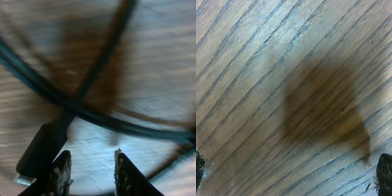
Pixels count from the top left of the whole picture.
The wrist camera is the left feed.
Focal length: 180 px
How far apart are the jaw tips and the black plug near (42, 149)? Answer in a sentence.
Distance from the claw tips to the black plug near (42, 149) is estimated at 1.1in.
